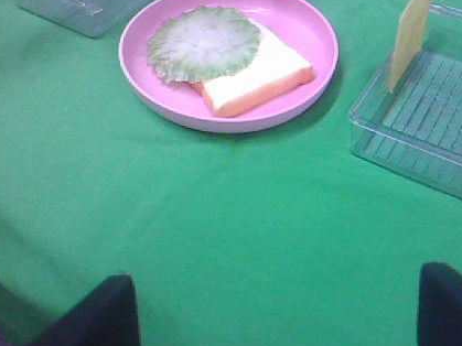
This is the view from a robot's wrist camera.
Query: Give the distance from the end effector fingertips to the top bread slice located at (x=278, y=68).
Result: About 40.8 centimeters
